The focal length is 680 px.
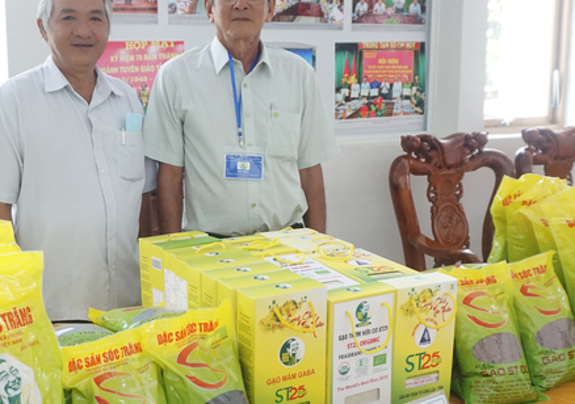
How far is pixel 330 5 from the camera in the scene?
10.7ft

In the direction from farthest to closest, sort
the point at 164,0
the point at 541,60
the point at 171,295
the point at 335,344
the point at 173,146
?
the point at 541,60, the point at 164,0, the point at 173,146, the point at 171,295, the point at 335,344

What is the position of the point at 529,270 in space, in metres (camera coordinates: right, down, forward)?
(0.53, 0.15, 1.46)

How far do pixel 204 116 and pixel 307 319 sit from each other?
3.43 feet

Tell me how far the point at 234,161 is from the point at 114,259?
446 mm

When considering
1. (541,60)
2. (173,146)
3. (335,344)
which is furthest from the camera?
(541,60)

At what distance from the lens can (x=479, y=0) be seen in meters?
3.52

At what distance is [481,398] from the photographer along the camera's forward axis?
4.28 ft

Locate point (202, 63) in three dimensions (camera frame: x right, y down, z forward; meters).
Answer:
(-0.26, -0.42, 2.07)

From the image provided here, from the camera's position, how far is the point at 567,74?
4.20 m

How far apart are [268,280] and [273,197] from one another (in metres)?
0.90

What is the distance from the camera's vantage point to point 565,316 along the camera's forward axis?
145 centimetres

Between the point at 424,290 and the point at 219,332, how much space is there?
39 cm

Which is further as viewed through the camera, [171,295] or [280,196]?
[280,196]

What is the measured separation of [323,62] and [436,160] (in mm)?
723

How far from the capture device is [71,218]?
1846 mm

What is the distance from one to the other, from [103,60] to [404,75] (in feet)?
5.06

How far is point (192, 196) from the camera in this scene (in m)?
2.08

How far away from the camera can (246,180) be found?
6.66 ft

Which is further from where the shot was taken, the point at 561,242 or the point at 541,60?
the point at 541,60

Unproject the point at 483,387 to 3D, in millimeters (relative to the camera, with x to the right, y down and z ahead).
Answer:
(382, 362, 1310)

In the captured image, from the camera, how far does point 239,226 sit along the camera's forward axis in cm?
205

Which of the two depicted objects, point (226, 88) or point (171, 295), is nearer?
point (171, 295)
